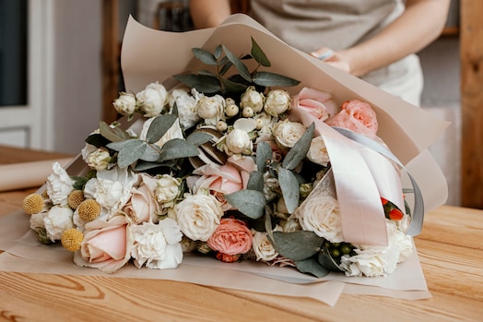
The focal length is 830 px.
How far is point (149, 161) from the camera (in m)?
0.923
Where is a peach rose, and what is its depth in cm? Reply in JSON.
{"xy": [105, 244], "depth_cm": 87.6}
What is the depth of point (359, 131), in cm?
93.2
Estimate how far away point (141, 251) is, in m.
0.881
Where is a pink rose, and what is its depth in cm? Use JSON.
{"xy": [224, 177], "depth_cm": 91.3}
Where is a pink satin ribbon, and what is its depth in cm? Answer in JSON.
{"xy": [359, 184], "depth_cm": 86.7}
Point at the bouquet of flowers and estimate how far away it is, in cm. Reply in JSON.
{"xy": [231, 176], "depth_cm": 91.3}
